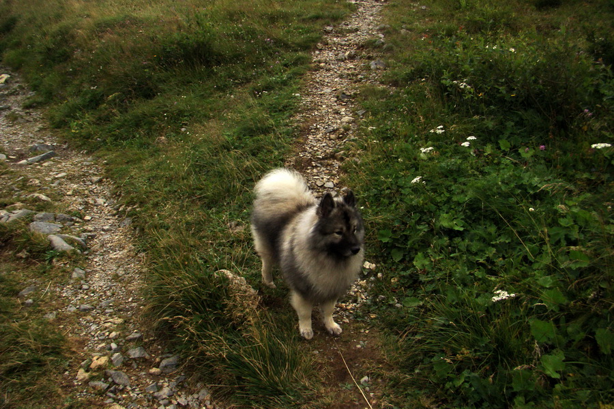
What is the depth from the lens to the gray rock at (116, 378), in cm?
360.5
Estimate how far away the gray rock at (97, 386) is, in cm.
350.4
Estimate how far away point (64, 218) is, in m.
5.836
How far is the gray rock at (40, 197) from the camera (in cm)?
621.1
